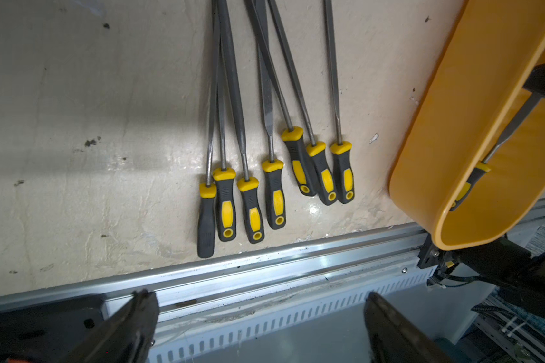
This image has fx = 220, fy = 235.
The grey shaft at (283,42): lateral and vertical shift needed to align the TCP?
Options: right by 1.5 cm and up by 9.9 cm | right by 1.5 cm and down by 9.9 cm
right by 1.5 cm and up by 9.9 cm
Compute the distance along the gripper's forward axis from the finger tips to the grey shaft at (283,42).
Options: 10.0 cm | 17.4 cm | 5.8 cm
10.0 cm
